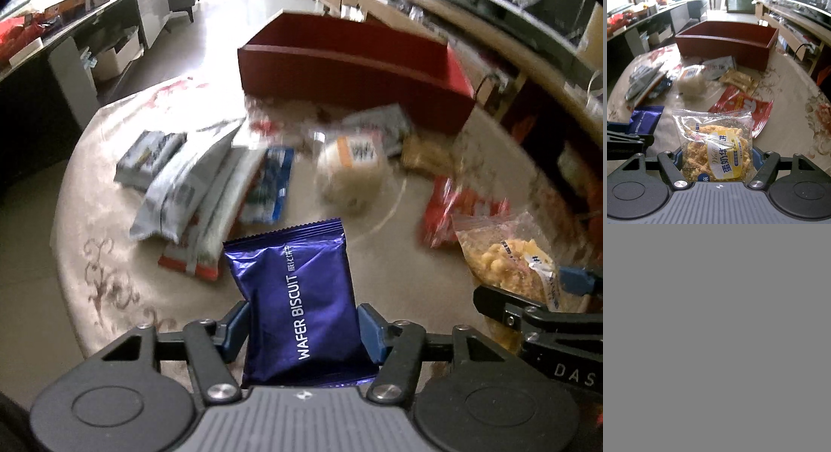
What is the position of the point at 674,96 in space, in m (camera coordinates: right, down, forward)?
(-0.097, -0.035, 0.267)

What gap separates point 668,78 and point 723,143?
239 mm

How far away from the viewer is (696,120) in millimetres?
137

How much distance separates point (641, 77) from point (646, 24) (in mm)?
834

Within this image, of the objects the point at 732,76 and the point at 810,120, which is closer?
the point at 810,120

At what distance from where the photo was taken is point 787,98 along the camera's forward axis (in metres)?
0.24

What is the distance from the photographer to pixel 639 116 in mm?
199

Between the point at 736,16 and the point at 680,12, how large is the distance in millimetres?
1162

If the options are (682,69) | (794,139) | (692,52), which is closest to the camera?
(794,139)

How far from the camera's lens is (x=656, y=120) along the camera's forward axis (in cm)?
19.6

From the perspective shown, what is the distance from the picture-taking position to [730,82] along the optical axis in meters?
0.26

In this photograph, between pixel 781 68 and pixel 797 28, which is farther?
pixel 797 28

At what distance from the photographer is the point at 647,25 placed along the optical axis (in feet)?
2.39

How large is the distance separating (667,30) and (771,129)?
1.14 metres

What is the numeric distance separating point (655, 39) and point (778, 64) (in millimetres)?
936

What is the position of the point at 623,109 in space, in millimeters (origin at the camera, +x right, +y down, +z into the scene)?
(-244, -9, 263)

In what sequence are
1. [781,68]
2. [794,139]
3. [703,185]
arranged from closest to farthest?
[703,185] < [794,139] < [781,68]

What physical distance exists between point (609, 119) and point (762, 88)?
1.274 ft

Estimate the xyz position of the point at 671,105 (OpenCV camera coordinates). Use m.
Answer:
(-0.098, -0.013, 0.253)

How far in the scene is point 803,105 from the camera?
0.739ft

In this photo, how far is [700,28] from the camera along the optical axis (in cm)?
39.4

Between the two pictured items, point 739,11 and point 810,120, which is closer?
point 810,120

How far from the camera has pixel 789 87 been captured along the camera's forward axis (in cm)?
25.5
